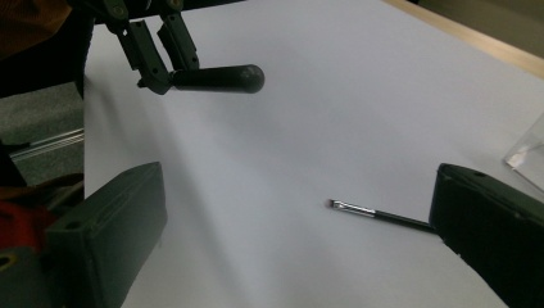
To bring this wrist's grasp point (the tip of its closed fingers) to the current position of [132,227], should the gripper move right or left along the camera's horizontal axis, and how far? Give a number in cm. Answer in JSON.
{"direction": "left", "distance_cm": 4.3}

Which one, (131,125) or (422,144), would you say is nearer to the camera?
(422,144)

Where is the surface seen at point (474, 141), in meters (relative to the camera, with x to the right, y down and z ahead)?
(0.191, -0.011, 0.261)

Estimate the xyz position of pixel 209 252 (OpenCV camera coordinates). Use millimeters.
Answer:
(-44, 70, 197)

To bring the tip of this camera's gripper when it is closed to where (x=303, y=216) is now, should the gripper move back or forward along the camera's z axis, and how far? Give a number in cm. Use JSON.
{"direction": "forward", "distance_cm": 10.2}

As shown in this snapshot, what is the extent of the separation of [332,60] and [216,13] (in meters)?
0.250

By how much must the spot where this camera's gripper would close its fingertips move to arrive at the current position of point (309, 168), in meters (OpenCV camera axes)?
(0.025, 0.007, 0.134)

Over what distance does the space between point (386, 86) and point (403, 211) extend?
0.169 m

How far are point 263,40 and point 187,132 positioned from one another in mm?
211

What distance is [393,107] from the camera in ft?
0.985

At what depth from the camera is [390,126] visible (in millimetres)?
280

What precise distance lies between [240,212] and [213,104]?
0.471ft

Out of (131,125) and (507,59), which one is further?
(507,59)

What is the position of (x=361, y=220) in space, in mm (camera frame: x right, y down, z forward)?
(68, 51, 211)

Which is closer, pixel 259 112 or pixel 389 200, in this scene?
pixel 389 200

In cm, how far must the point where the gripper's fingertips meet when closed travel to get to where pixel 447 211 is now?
5.4

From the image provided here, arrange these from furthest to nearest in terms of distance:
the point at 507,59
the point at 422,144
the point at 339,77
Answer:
1. the point at 507,59
2. the point at 339,77
3. the point at 422,144

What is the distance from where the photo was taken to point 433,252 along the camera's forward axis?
0.192 m

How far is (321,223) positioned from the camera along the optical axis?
210 millimetres

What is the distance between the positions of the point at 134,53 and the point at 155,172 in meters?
0.113

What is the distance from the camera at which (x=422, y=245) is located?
7.71 inches

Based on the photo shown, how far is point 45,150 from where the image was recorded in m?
1.177

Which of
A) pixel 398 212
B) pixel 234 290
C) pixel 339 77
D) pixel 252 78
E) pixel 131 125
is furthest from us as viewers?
pixel 339 77

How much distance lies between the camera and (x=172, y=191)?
23.2 cm

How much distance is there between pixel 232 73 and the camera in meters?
0.119

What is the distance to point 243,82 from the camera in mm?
115

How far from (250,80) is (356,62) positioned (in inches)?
11.51
